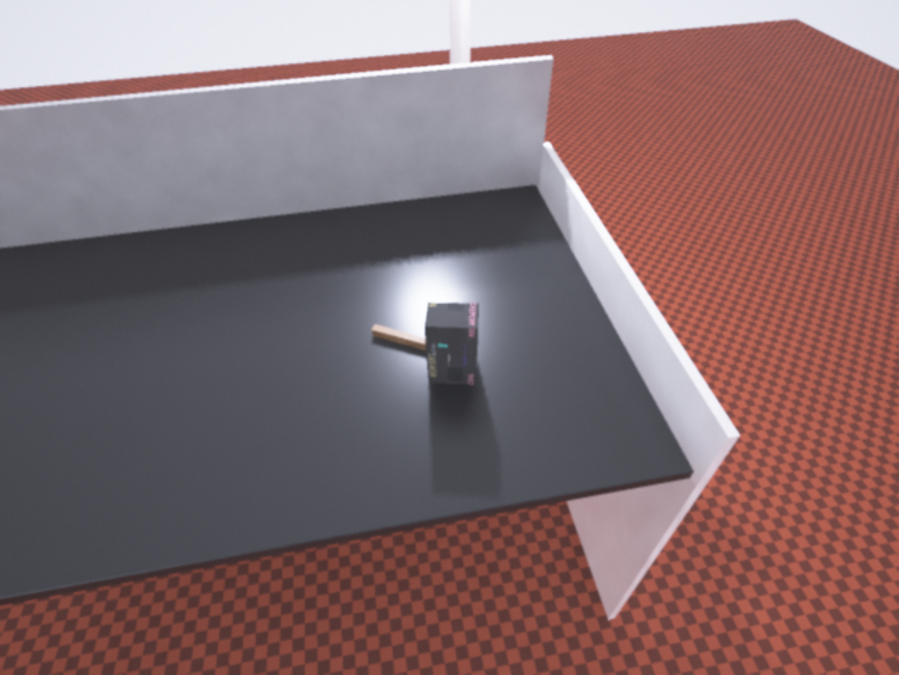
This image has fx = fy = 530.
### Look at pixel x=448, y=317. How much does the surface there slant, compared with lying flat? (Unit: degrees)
0

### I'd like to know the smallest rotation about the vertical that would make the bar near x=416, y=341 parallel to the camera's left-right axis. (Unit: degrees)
21

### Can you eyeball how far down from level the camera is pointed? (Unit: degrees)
47

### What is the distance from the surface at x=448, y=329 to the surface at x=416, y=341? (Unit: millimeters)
196

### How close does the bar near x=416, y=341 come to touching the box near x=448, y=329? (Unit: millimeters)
23

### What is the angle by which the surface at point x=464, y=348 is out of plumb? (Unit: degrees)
0

